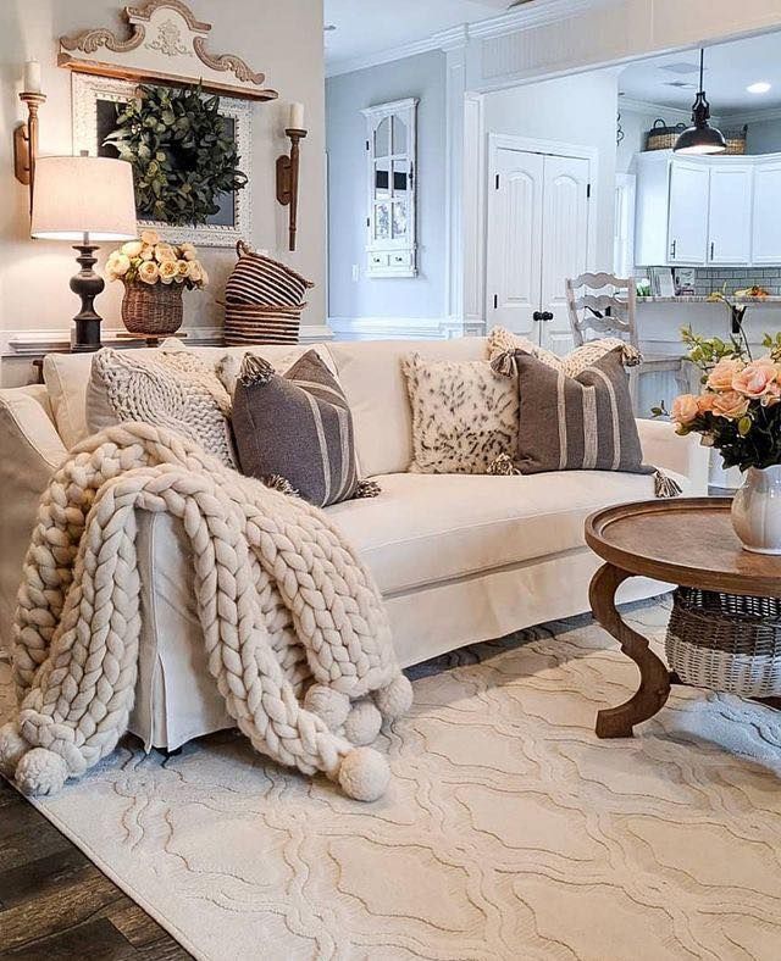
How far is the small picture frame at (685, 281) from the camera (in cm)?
1021.1
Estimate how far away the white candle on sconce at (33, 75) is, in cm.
393.4
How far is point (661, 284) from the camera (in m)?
9.96
